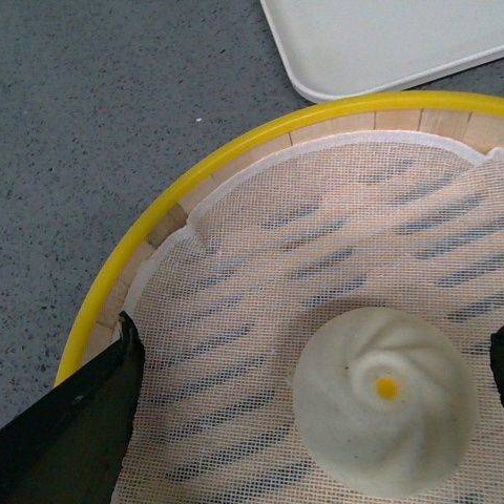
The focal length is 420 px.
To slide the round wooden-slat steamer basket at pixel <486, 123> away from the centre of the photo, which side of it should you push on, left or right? left
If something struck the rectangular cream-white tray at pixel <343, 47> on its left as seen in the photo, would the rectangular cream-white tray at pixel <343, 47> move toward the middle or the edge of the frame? the edge
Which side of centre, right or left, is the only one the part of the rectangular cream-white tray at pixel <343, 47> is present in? right
